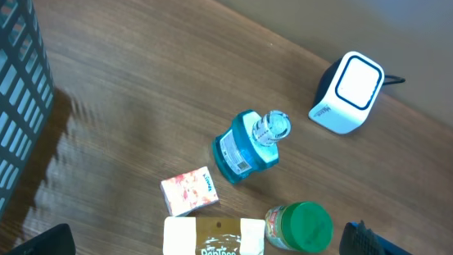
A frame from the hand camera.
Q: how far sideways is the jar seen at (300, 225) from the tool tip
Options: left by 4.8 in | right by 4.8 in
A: right by 4.8 in
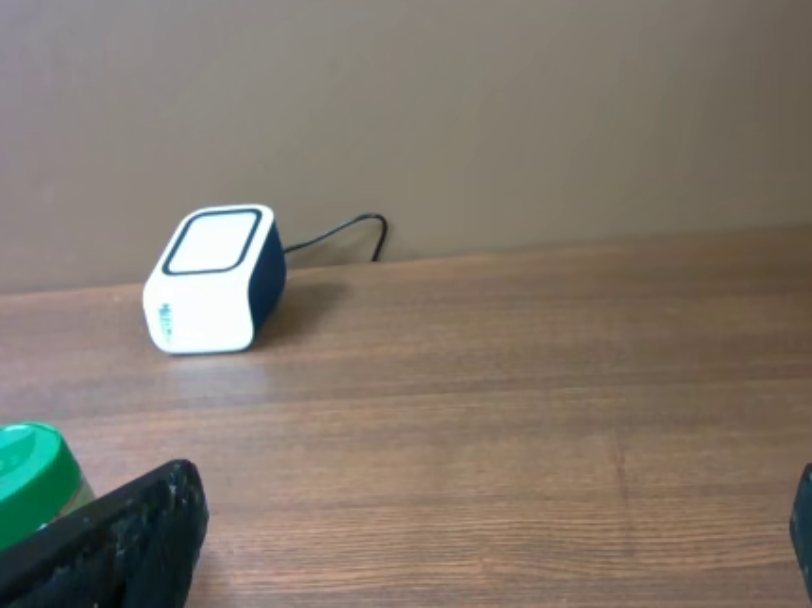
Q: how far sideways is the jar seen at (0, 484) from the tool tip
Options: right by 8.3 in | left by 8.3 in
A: left by 8.3 in
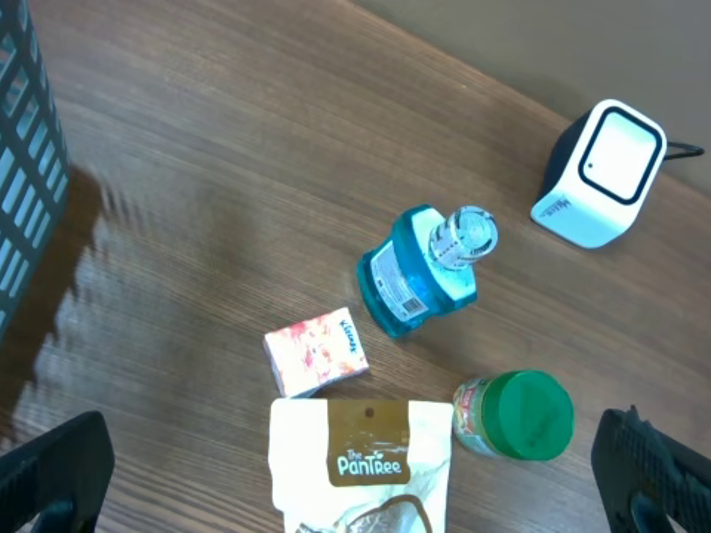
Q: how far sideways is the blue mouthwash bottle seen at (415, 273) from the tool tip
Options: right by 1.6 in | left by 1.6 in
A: right by 1.6 in
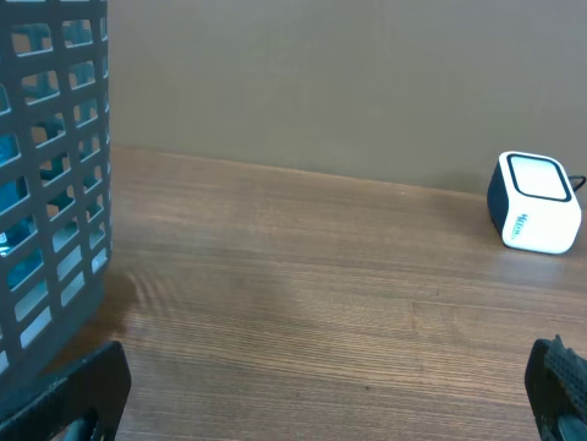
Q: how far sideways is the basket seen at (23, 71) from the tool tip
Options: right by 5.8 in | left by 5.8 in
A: left by 5.8 in
